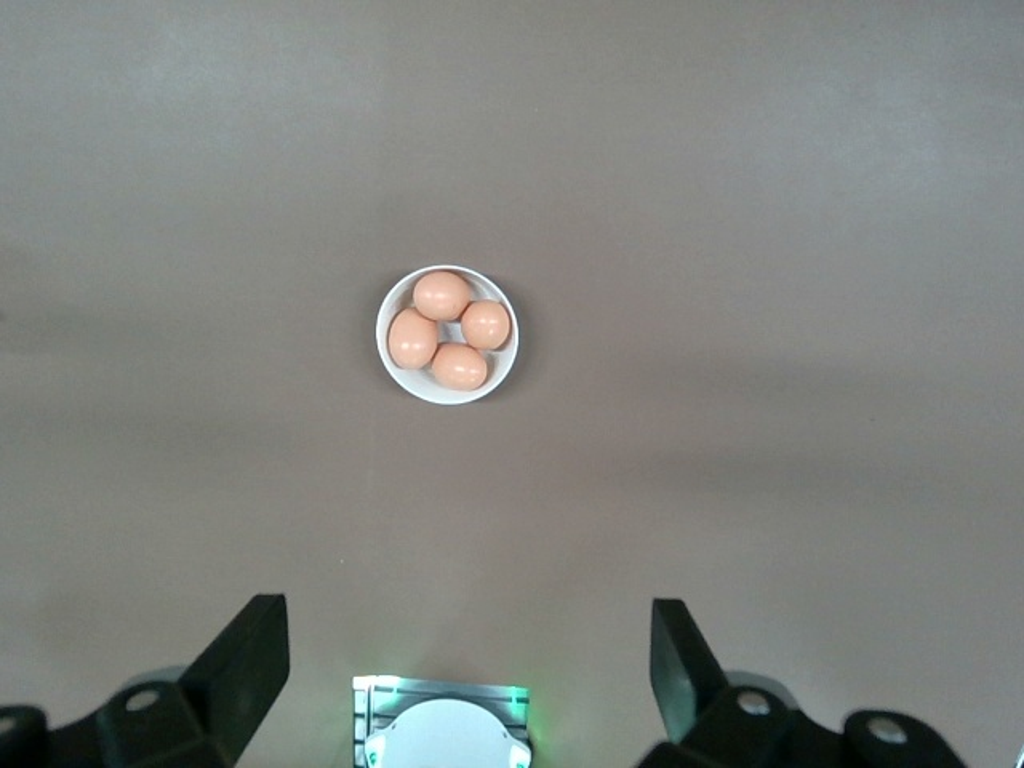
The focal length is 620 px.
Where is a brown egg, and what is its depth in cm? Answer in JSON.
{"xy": [413, 335], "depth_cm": 52.2}
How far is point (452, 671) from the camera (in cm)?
68.4
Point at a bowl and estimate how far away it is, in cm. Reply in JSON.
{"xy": [418, 383], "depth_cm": 54.2}
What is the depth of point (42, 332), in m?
0.570
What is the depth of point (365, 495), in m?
0.618
